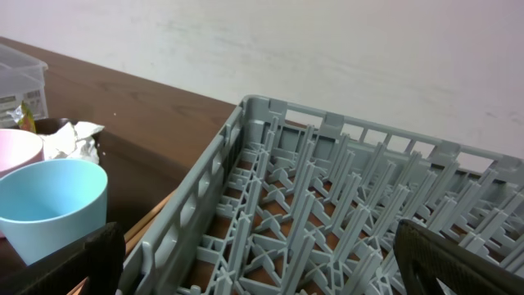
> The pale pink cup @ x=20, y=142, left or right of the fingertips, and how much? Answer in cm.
23 left
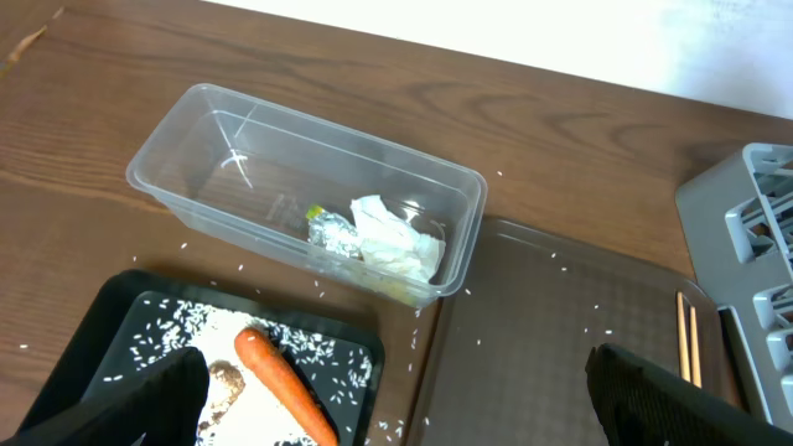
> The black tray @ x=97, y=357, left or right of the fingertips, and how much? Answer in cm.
28 left
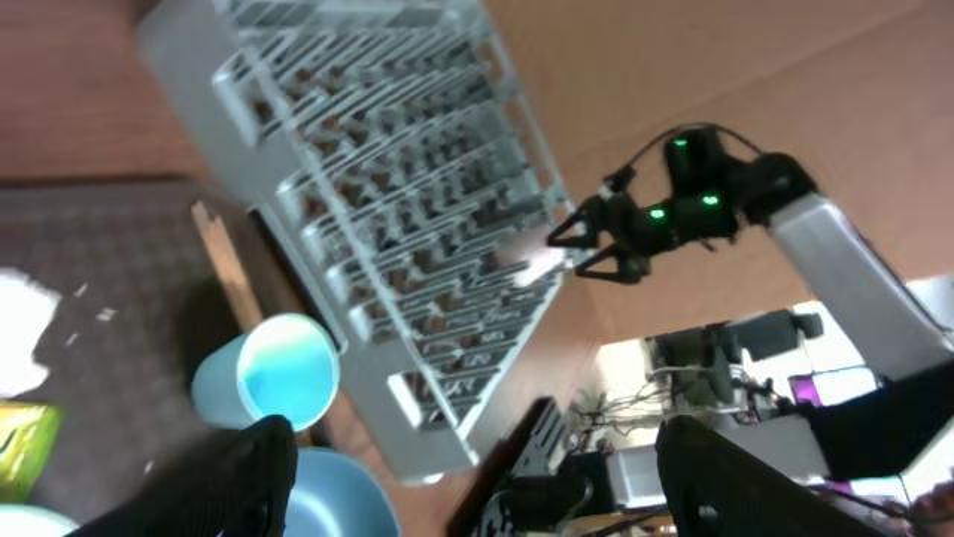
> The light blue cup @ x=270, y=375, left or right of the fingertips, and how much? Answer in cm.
17 left
